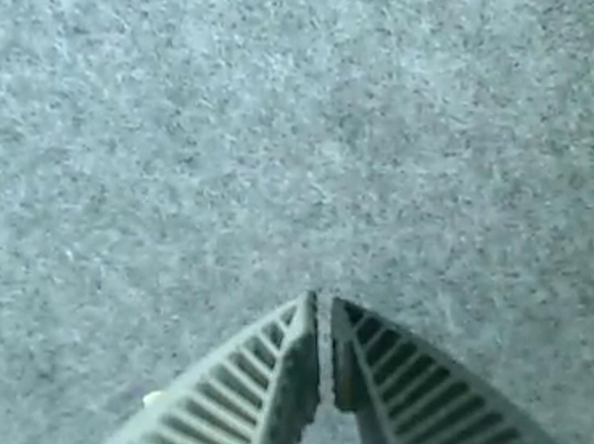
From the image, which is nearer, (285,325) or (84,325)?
(285,325)

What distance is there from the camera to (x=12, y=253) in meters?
0.16

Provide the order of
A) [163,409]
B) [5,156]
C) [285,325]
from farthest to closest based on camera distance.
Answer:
[5,156] > [285,325] > [163,409]

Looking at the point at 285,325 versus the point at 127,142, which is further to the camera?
the point at 127,142

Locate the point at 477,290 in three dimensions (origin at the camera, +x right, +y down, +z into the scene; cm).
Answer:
(4.1, 1.5, 16.1)

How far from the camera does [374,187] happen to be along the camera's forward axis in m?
0.16

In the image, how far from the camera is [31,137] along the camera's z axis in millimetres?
154

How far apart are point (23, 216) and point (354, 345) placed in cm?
7.7

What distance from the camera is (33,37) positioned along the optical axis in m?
0.15

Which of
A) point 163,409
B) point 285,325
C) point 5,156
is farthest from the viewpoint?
point 5,156

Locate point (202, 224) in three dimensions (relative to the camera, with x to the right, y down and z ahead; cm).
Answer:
(-2.0, 0.0, 15.7)

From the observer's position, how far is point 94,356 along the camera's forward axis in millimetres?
158

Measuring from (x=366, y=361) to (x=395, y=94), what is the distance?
0.218 ft

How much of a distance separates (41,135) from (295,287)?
6.0 centimetres

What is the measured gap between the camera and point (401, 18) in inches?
6.11

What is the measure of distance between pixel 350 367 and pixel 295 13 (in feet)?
0.25

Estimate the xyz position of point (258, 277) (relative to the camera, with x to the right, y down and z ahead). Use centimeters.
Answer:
(-0.8, 1.2, 15.8)

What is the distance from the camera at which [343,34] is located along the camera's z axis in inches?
6.10

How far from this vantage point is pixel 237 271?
15.8 cm

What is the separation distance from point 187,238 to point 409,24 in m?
0.07

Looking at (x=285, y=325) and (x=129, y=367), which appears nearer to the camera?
(x=285, y=325)

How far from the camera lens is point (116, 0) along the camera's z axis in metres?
0.15

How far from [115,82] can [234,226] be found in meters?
0.04
